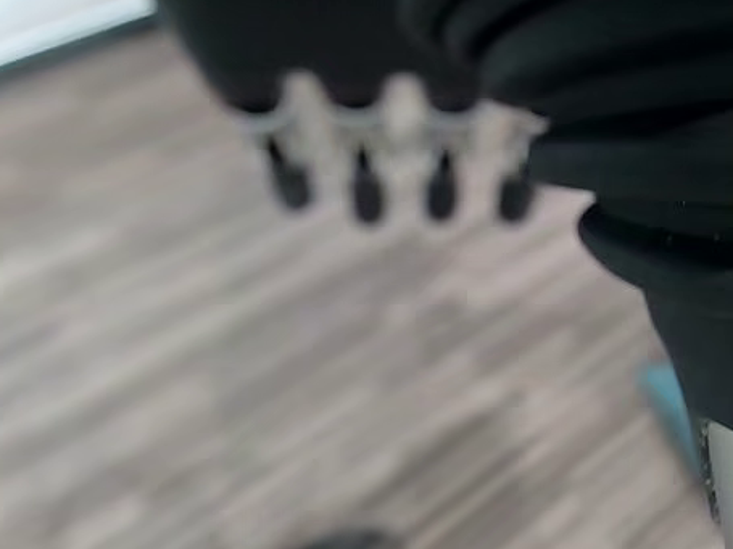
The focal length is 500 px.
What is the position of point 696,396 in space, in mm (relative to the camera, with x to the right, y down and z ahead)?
(63, 24, 89)

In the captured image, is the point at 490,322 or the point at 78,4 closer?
the point at 490,322

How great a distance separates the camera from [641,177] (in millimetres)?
64

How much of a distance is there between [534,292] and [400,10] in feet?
1.983

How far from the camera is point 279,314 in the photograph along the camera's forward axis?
60.6 cm

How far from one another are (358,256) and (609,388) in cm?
35.7

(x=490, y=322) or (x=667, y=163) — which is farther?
(x=490, y=322)

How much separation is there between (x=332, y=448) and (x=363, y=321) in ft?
0.494

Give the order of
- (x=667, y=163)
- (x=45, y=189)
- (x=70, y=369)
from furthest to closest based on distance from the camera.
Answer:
(x=45, y=189) → (x=70, y=369) → (x=667, y=163)

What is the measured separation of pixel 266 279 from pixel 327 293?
7.4cm

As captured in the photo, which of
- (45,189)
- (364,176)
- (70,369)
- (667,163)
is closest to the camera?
(667,163)

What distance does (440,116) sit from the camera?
15.1 cm

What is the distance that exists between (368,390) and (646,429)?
348 millimetres

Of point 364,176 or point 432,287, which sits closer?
point 364,176

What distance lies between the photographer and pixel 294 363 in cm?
58.5

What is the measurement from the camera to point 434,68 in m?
0.104

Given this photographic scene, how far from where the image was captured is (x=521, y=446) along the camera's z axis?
0.564m

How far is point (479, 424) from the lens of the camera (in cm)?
57.2

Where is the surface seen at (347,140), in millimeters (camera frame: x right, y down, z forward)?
(-6, -44, 172)

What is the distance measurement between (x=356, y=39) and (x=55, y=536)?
1.911ft

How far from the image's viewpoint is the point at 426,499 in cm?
53.8

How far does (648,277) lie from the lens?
76mm

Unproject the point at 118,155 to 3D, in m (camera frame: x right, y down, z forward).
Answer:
(-0.296, -0.142, 0.665)
